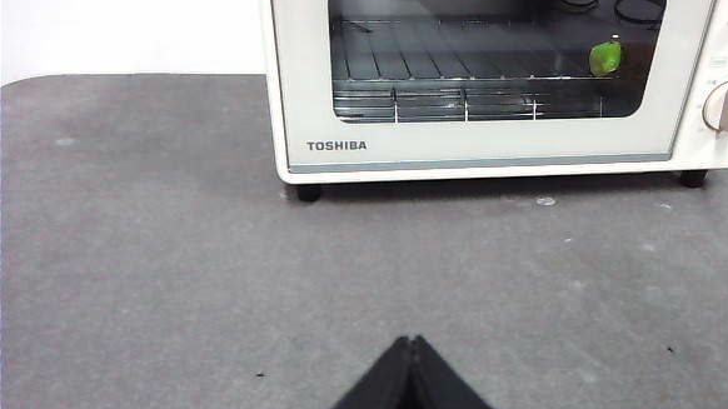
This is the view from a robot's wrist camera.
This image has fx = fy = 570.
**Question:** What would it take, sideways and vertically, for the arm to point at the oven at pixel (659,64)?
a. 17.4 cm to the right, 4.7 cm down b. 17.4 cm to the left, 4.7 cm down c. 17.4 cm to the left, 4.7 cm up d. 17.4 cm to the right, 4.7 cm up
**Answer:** d

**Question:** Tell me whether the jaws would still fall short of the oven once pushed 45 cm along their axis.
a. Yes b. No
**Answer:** b

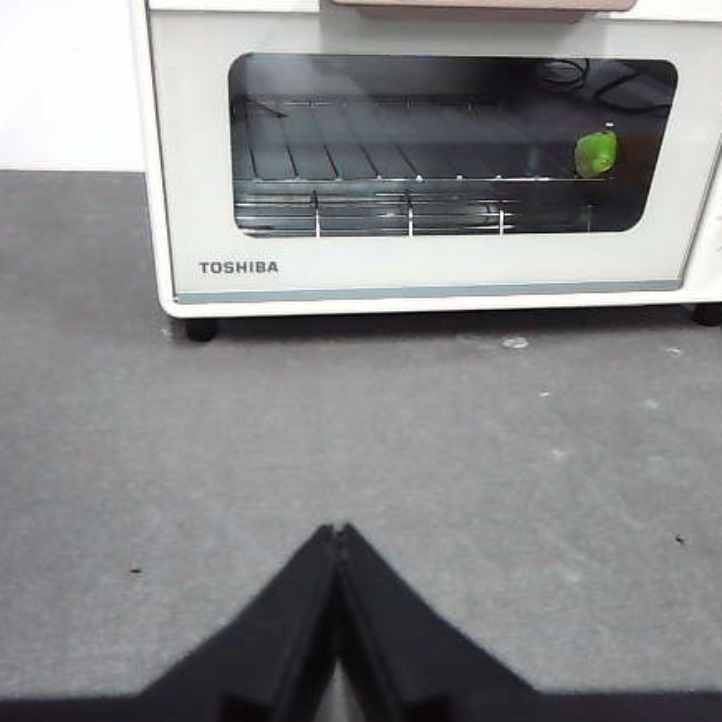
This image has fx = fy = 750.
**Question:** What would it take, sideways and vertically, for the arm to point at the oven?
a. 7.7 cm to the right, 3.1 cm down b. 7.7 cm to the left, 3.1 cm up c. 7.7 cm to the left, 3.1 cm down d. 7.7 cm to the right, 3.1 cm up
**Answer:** d

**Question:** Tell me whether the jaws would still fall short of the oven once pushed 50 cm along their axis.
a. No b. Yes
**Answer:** a

